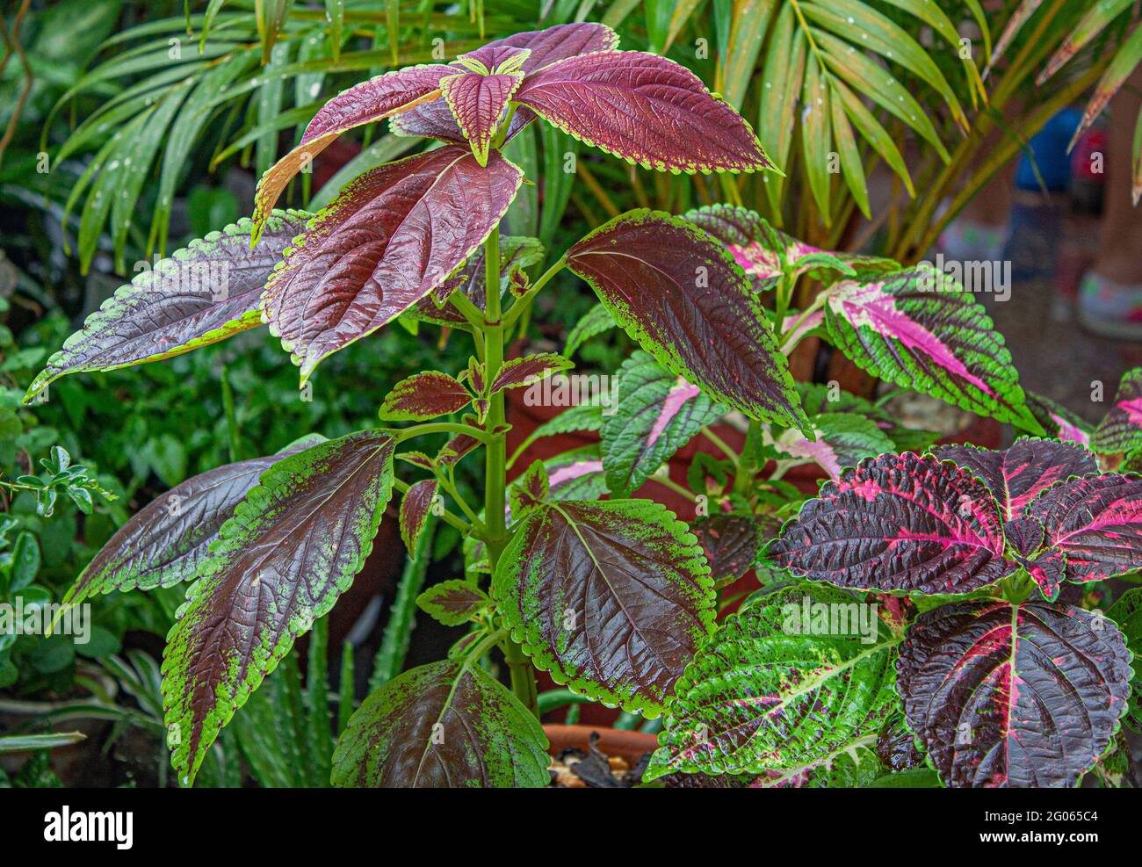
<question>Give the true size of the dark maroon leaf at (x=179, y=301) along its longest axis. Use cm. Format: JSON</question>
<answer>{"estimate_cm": 13.7}</answer>
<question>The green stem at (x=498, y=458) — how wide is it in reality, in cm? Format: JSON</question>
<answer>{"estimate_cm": 0.9}</answer>
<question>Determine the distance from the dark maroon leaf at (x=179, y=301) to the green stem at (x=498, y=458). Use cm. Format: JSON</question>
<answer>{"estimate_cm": 14.7}</answer>
